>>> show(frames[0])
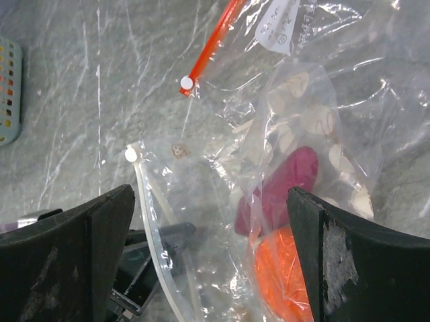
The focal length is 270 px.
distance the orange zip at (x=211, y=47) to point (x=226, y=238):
221mm
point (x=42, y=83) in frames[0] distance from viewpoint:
535mm
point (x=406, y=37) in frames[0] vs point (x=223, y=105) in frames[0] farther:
point (x=223, y=105) in frames[0]
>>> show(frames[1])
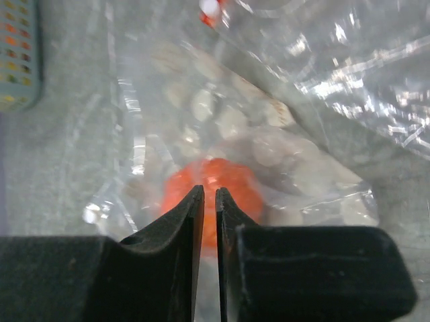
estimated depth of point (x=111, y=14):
358mm
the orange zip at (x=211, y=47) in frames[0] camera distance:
301mm
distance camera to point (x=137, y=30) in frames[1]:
324mm
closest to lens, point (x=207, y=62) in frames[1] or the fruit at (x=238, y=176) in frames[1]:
the fruit at (x=238, y=176) in frames[1]
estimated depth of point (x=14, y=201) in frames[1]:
612mm
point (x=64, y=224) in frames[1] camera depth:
457mm
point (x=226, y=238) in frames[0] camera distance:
308mm
